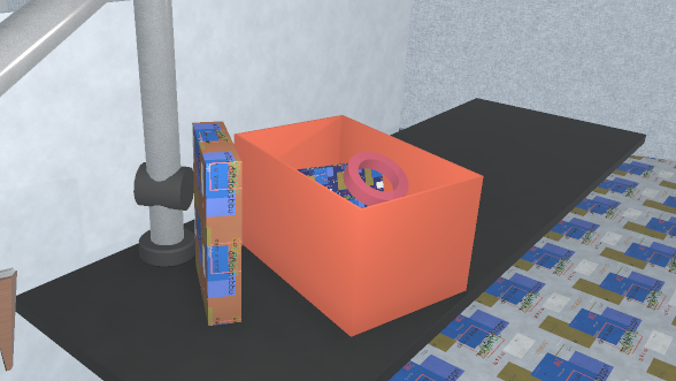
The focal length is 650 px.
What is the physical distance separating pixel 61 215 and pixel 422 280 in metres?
0.858

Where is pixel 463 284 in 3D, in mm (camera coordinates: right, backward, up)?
(220, -1172, -165)

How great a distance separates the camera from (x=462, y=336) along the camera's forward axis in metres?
2.496

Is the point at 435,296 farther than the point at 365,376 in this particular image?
Yes

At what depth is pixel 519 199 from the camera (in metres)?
1.564

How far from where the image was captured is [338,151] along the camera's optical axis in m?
1.388

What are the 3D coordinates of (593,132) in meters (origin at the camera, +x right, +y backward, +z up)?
(0.790, -2.071, 0.180)

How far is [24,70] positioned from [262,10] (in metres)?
1.141

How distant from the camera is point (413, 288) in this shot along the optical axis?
108.6 cm

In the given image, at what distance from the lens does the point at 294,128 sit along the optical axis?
1294 millimetres

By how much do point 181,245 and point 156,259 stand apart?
5.0cm

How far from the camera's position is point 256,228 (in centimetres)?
121.6

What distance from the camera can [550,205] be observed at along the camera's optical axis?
5.067 ft

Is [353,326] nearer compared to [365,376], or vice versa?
[365,376]

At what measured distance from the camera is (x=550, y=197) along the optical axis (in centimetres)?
158.8

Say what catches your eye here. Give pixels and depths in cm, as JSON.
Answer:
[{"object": "box", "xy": [217, 221], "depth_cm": 96.0}]

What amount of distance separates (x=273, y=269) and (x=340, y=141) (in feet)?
1.102
